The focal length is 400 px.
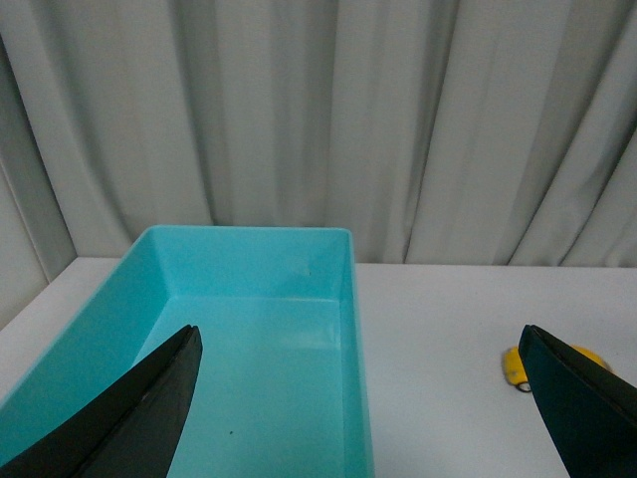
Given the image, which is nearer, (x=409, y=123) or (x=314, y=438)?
(x=314, y=438)

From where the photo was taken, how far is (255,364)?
0.41m

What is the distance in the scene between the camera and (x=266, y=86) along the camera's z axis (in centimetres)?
43.4

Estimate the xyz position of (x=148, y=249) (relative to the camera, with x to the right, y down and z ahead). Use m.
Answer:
(-0.196, 0.005, 0.458)

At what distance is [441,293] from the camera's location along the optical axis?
525mm

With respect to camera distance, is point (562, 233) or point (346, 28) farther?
point (562, 233)

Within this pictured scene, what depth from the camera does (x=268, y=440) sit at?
341mm

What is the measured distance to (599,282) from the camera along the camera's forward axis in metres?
0.55

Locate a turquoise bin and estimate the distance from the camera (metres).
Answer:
(249, 289), 0.499 metres

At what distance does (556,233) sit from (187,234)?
1.620ft

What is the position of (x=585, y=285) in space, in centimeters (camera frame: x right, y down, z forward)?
(37.1, 5.6, 54.5)

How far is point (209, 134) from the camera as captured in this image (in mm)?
483

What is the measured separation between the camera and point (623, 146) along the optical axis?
1.574 ft

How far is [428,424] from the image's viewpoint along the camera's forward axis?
1.187 ft

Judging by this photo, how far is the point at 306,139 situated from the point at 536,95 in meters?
0.27

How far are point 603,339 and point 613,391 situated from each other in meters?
0.48

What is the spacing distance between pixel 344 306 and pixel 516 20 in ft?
1.12

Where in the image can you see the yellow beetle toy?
(515, 367)

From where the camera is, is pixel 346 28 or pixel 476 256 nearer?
pixel 346 28
